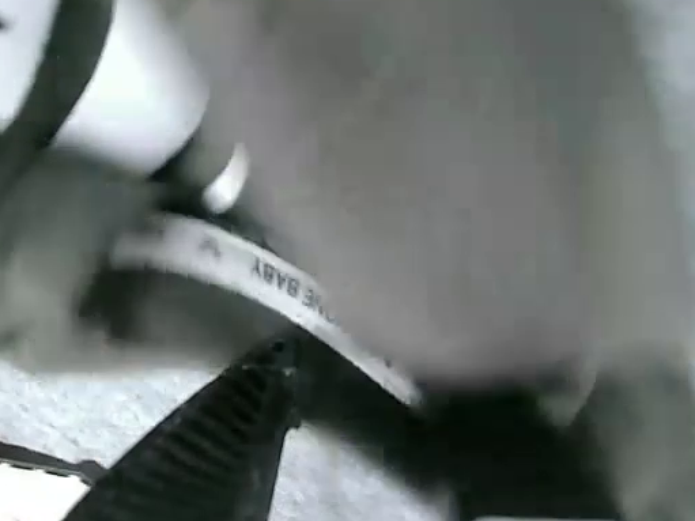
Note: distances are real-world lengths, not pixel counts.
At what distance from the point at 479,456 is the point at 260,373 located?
4.4 centimetres

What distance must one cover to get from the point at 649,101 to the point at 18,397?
8.05 inches

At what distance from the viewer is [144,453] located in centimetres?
9.5

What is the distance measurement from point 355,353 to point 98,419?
11.8cm

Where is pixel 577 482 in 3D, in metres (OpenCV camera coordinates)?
(0.032, 0.031, 0.087)

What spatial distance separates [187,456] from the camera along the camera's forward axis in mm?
95

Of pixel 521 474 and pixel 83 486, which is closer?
pixel 521 474

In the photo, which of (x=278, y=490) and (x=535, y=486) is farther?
(x=278, y=490)

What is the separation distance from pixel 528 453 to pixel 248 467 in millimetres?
43

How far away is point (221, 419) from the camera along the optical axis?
104 mm

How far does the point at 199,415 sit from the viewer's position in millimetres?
104

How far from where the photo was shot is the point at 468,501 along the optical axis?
0.084 meters

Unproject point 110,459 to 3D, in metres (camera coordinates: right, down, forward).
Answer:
(-0.085, 0.072, 0.224)

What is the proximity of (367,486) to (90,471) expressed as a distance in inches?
4.26

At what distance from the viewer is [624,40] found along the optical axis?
0.085 meters

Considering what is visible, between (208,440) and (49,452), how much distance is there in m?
0.165

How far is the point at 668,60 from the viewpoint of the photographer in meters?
0.087

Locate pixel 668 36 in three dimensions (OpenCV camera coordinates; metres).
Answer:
(0.044, -0.031, 0.085)

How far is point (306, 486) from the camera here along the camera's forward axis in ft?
0.670

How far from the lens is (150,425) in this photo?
20.0cm
